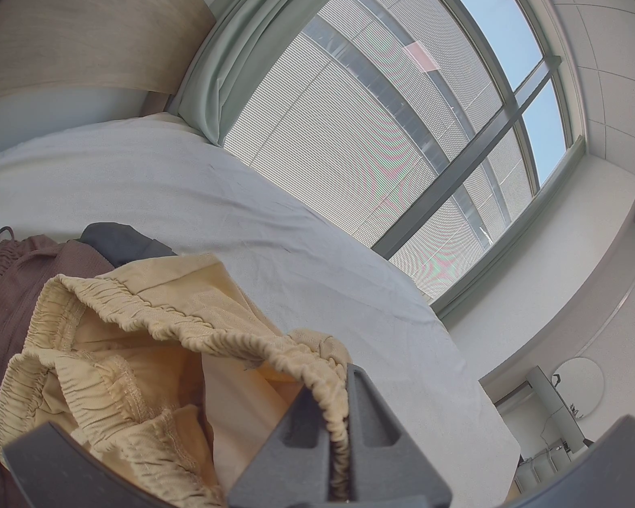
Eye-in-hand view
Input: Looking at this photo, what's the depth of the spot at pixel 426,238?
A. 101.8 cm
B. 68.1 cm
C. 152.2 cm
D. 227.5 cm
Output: C
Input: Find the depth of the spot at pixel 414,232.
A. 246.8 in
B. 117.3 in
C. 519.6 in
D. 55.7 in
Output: D
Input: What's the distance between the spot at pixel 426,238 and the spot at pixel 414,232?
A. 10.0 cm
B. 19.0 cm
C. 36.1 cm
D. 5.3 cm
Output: B
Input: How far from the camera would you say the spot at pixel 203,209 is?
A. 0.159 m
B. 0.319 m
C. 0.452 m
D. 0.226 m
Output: C
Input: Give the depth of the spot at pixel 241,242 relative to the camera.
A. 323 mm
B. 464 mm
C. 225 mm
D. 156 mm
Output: B
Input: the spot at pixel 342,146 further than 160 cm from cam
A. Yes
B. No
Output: B
